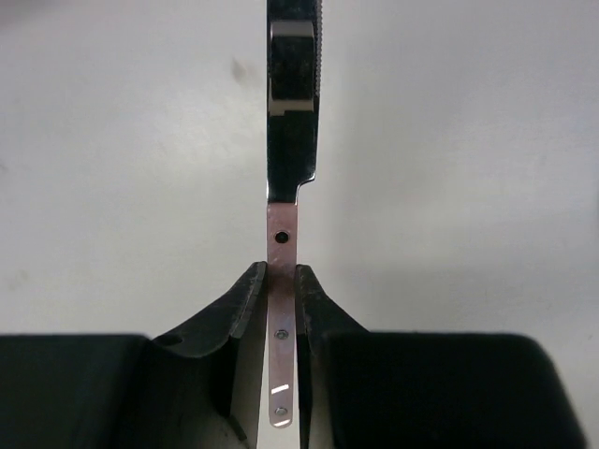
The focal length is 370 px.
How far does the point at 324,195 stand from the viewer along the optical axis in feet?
0.750

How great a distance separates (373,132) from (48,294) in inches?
10.33

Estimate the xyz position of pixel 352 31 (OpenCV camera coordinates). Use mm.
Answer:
(33, -117, 213)

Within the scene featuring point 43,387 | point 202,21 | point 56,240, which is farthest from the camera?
point 56,240

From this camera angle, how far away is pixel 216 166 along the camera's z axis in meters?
0.238

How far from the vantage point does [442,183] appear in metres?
0.216

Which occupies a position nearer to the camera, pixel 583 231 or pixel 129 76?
pixel 583 231

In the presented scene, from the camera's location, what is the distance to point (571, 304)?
213mm

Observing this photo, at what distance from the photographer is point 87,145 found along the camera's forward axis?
9.88 inches

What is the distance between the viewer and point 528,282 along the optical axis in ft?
0.706

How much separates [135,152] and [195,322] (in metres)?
0.195

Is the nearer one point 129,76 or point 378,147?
point 378,147

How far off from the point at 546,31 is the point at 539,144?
0.060 metres

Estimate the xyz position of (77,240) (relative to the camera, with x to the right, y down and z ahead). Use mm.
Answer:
(-158, 8, 262)

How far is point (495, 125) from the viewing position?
0.679 ft

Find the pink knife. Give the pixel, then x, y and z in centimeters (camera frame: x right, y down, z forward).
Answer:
(291,179), at (-0.1, -1.7, 12.4)

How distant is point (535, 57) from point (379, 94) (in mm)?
86

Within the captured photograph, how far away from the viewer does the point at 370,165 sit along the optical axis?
22.2cm
